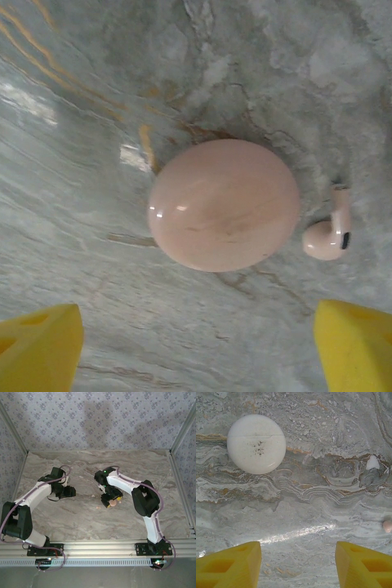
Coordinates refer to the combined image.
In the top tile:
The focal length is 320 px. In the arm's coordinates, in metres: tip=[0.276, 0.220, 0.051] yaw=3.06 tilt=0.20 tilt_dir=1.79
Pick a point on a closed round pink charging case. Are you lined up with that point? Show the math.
Closed round pink charging case: at (224, 205)
Where the gripper would land: (193, 265)
Offset right in the picture ≈ 0.009 m
Offset up in the picture ≈ 0.027 m
Picture right, in the arm's axes = (cos(yaw), sin(yaw)) = (cos(3.06), sin(3.06)) = (-0.997, 0.082)
Picture up, in the arm's axes = (-sin(yaw), cos(yaw)) = (-0.082, -0.997)
Move = offset right × picture right + offset up × picture up = 0.009 × (-0.997, 0.082) + 0.027 × (-0.082, -0.997) = (-0.011, -0.026) m
Goal = tip + move = (0.276, 0.220) + (-0.011, -0.026) = (0.265, 0.194) m
Distance to move = √((-0.011)² + (-0.026)²) = 0.028 m
Lined up (within 0.02 m)? 0.028 ≥ 0.02, so no
